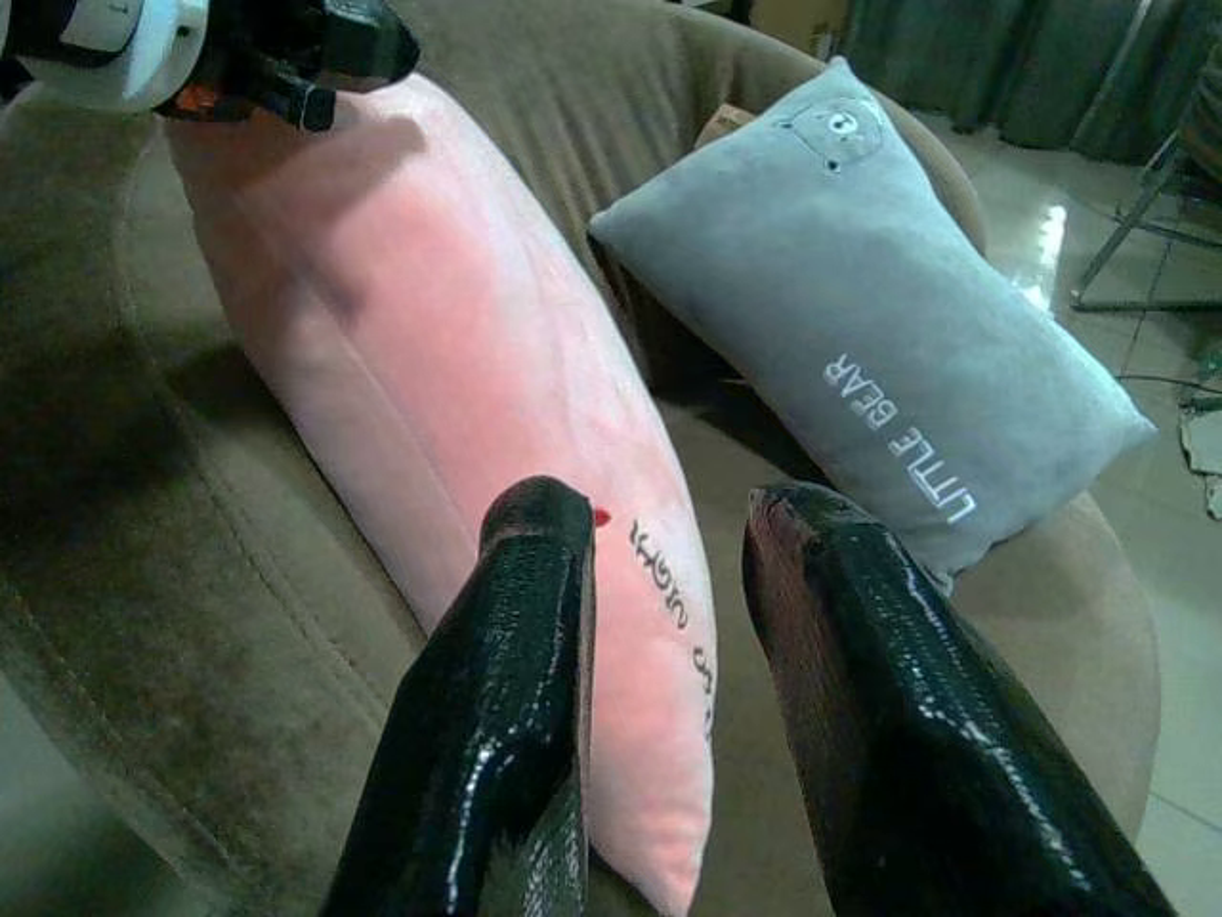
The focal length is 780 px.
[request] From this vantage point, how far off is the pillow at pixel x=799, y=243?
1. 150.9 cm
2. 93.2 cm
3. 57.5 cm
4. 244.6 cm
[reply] 3
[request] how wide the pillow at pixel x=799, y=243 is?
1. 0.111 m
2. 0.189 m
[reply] 2
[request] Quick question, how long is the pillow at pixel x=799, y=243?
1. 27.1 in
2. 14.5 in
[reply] 2
